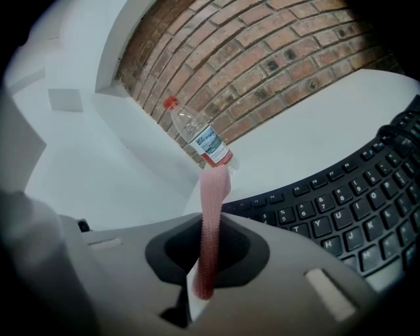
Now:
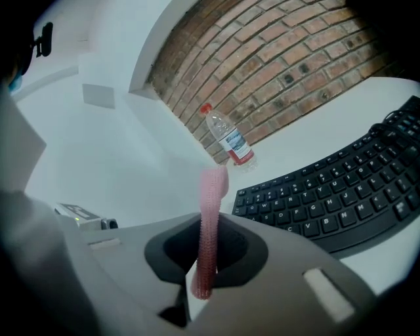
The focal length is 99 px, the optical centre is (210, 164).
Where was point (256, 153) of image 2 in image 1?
[236, 154]
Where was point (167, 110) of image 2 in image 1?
[137, 108]
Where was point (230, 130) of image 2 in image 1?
[200, 129]
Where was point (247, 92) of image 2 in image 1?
[225, 82]
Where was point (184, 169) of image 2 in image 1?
[159, 174]
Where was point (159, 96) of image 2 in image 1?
[129, 93]
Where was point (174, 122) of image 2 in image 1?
[146, 120]
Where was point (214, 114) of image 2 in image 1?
[182, 111]
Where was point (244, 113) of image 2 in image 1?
[222, 106]
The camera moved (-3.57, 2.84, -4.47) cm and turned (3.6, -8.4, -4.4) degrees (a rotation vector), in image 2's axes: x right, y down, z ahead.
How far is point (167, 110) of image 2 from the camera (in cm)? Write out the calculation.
In image 1: (137, 108)
Lens distortion: too large to triangulate
Depth ~ 51.5 cm
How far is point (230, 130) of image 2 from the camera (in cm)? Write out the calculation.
In image 1: (200, 129)
Lens distortion: small
Corrected for the turn = (200, 129) rotated by (-3.6, 8.4, 4.4) degrees = (217, 136)
Shift in x = 217 - 230 = -13 px
Pixels from centre = 217 - 210 = 7 px
Depth = (focal length * move right - pixels from centre * move ahead) / shift = (99 * (-3.57) - 7 * (-4.47)) / (-13) = (-353.43 - (-31.29)) / (-13) = -322.14 / (-13) = 24.8 cm
